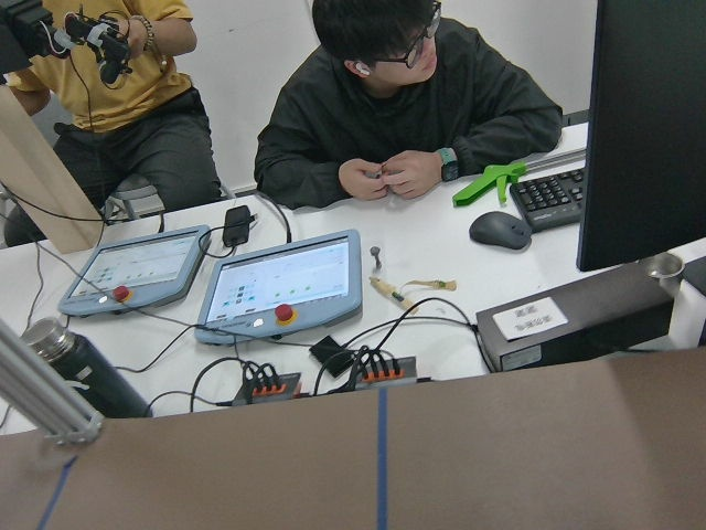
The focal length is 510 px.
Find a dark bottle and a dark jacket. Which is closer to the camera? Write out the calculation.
Dark bottle: pixel (70, 352), depth ≈ 65.8 cm
Dark jacket: pixel (481, 107), depth ≈ 106.5 cm
Comparison: 65.8 < 106.5
Answer: dark bottle
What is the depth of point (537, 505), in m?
0.455
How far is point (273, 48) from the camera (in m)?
2.182
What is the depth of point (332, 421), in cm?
57.7
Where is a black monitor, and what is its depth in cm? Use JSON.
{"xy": [645, 154], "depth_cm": 49.4}
